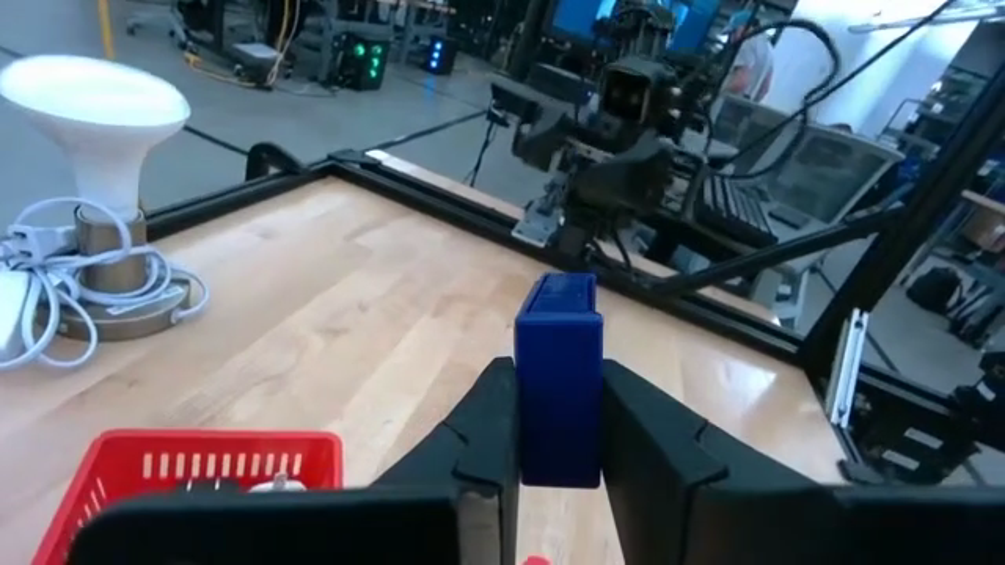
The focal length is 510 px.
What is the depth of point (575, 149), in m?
0.48
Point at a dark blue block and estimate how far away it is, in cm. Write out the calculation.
Position in the image: (561, 369)
Edge pixels: (517, 379), (602, 379)
Size in pixels = 602 - 517 = 85 px
Real size ≈ 1.6 cm
Depth = focal length × real size / size in pixels = 510 × 1.6 / 85 = 9.6 cm
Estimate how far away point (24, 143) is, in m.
2.23
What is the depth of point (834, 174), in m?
1.54
